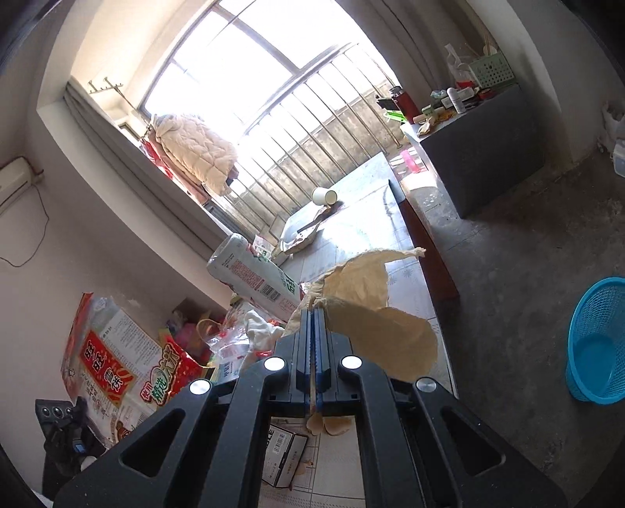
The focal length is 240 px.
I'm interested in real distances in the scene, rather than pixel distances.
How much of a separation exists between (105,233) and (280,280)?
1524 mm

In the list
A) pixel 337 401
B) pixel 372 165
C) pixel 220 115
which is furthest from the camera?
pixel 220 115

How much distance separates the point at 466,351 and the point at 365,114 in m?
1.980

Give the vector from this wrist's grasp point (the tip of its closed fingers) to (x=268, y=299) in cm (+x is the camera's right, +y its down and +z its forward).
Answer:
(-5.7, 1.6, 17.9)

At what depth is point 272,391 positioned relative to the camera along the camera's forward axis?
0.231ft

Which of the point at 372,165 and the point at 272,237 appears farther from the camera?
the point at 272,237

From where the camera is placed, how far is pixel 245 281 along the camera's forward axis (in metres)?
0.291

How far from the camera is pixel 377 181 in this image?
2.330 ft

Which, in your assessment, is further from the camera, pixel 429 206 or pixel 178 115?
pixel 178 115

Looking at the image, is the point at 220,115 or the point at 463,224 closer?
the point at 463,224

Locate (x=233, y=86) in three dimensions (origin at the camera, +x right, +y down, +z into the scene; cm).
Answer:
(-75.4, -168.4, 181.6)

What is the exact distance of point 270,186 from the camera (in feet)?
7.878

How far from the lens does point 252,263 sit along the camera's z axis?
0.968ft

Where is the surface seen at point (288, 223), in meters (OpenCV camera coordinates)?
(-0.103, -0.159, 1.073)

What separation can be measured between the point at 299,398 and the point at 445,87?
1294 mm

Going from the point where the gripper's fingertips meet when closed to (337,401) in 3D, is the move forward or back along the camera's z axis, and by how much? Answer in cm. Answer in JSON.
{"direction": "back", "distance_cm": 6.4}

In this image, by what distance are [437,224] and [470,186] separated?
0.254 metres

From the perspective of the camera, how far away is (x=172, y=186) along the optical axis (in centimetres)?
119.7

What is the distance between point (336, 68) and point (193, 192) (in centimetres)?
160.9

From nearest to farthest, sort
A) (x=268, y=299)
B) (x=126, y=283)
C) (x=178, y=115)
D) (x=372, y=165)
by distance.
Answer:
(x=268, y=299)
(x=372, y=165)
(x=126, y=283)
(x=178, y=115)

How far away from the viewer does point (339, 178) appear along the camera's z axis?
2.271 metres

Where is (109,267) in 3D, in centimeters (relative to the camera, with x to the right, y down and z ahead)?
(-149.4, 6.3, 131.8)

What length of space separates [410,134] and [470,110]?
0.961 ft

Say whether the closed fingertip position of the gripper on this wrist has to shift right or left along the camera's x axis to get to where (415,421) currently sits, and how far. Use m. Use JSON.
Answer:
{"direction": "right", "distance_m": 0.031}

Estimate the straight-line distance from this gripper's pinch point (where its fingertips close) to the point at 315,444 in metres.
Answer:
0.212

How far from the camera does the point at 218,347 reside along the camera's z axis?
0.396 m

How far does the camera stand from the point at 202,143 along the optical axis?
1733 mm
